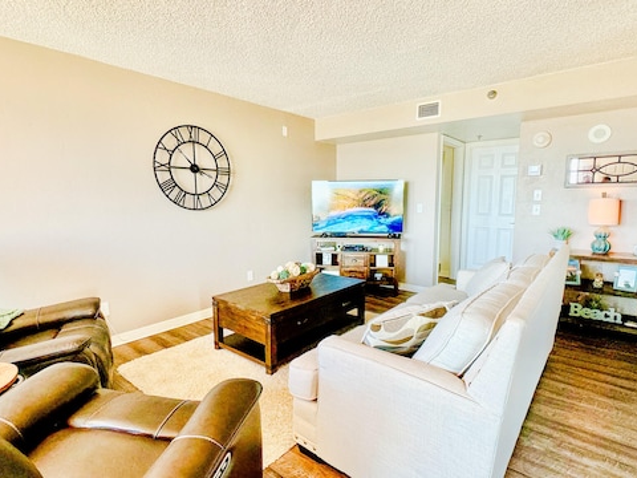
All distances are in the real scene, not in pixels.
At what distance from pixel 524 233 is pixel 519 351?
298cm

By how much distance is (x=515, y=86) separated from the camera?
3.16m

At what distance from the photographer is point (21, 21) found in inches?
88.1

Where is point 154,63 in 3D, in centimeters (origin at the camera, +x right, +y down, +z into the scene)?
(-136, -146, 288)

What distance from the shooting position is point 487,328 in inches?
49.4

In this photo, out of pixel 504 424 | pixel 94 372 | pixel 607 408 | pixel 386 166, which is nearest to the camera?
pixel 504 424

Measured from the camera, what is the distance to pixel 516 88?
10.4ft

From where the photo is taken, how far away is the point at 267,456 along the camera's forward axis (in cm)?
173

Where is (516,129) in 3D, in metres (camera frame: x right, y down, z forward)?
(2.34, -1.29, 4.00)

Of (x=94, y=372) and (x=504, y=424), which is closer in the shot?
(x=504, y=424)

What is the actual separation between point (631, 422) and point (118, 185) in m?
3.99

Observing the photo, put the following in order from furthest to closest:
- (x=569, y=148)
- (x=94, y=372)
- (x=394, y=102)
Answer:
(x=394, y=102) → (x=569, y=148) → (x=94, y=372)

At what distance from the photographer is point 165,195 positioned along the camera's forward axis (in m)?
3.33

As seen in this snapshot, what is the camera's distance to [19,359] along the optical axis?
158cm

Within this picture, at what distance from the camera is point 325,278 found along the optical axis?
334 centimetres

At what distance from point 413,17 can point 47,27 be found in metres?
2.40

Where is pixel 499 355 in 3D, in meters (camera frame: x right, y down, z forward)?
(0.58, 0.37, 1.09)

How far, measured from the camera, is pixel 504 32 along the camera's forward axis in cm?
230

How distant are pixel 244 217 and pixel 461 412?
10.8 ft

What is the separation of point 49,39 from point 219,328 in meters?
2.45

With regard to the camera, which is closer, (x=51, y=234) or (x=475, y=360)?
(x=475, y=360)

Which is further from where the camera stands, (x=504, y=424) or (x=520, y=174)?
(x=520, y=174)

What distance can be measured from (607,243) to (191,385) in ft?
12.2
